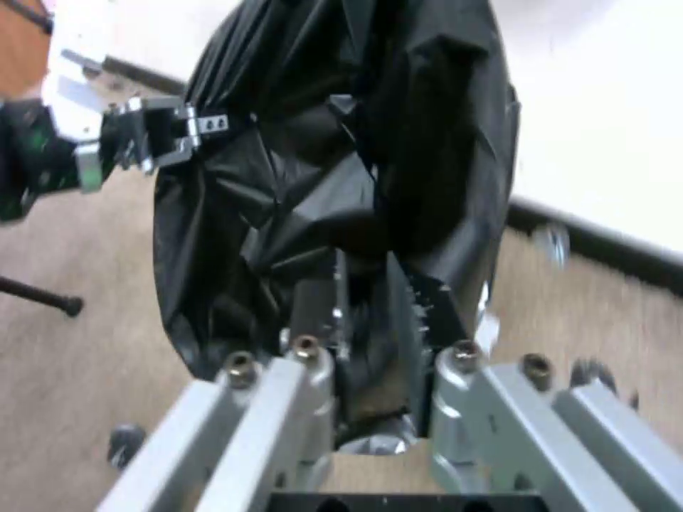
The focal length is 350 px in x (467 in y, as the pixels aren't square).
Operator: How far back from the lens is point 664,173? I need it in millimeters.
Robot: 450
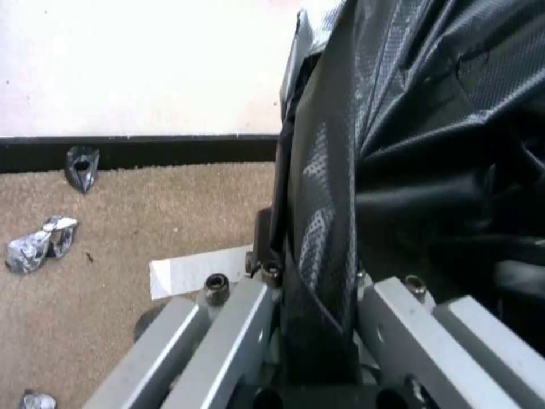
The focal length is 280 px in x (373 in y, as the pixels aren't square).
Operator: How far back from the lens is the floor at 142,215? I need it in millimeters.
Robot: 493
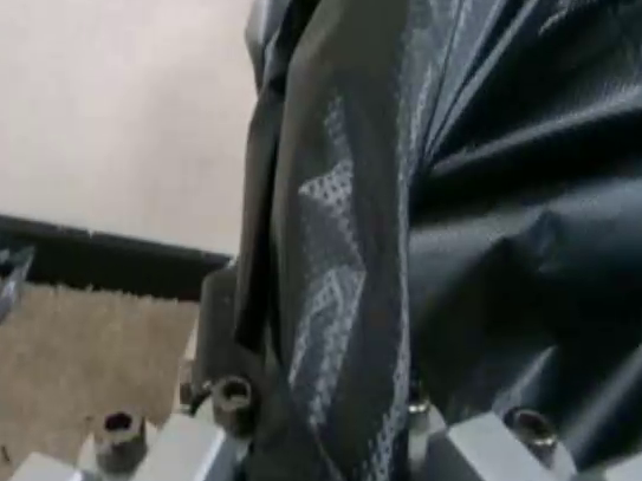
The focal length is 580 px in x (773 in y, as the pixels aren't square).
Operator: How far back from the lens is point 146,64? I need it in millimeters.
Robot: 441
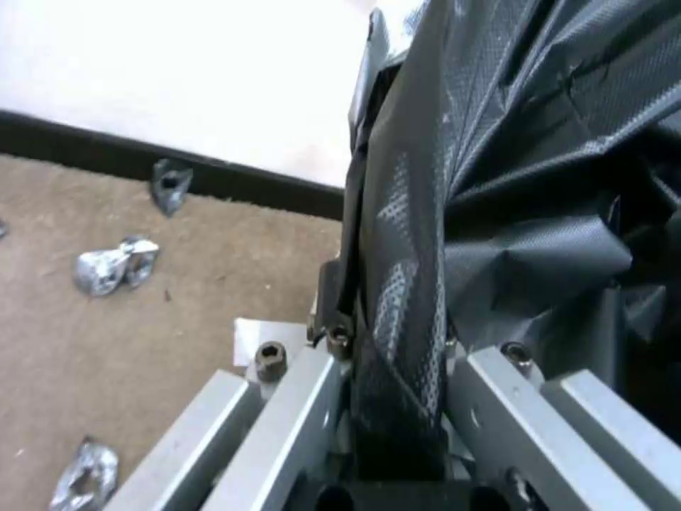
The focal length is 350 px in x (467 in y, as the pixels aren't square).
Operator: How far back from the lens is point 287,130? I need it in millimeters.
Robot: 496
